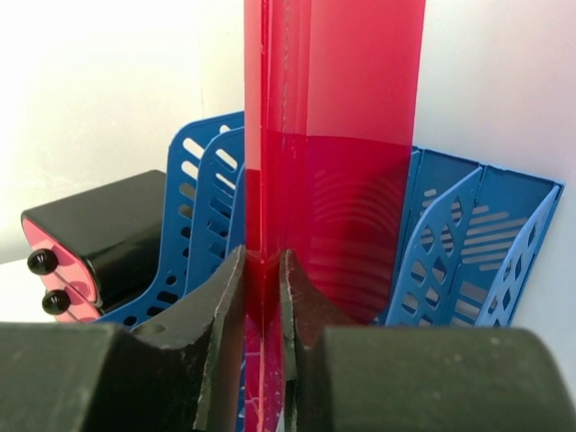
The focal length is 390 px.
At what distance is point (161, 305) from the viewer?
445mm

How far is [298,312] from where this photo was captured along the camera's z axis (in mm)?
87

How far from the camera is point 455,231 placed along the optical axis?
30.3 centimetres

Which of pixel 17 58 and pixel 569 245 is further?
pixel 17 58

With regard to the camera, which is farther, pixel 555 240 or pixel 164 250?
pixel 164 250

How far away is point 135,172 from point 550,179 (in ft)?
2.255

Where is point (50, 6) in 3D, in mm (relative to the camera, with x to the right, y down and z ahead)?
(-365, -322, 587)

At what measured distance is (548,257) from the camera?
11.72 inches

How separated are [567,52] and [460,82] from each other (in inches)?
3.06

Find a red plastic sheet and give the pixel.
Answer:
[335,120]

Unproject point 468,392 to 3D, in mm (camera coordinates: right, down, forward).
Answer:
(14, 14, 31)

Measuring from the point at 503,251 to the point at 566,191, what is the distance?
61mm

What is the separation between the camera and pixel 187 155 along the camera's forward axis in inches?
15.53

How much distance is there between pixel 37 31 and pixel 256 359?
0.680m

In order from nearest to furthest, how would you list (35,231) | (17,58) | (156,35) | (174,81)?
(35,231) < (17,58) < (156,35) < (174,81)

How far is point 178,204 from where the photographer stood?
16.21 inches

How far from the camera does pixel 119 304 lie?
1.359ft

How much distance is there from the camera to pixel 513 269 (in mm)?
248
